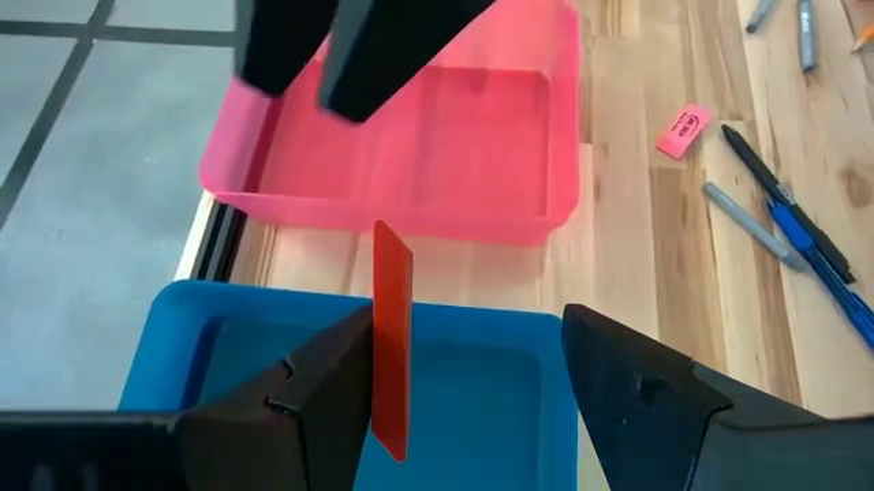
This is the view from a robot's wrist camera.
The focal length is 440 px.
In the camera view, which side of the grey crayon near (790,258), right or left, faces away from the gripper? right
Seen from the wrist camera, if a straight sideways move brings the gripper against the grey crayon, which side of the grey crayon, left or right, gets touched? left
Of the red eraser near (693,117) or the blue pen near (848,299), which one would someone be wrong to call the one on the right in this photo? the red eraser
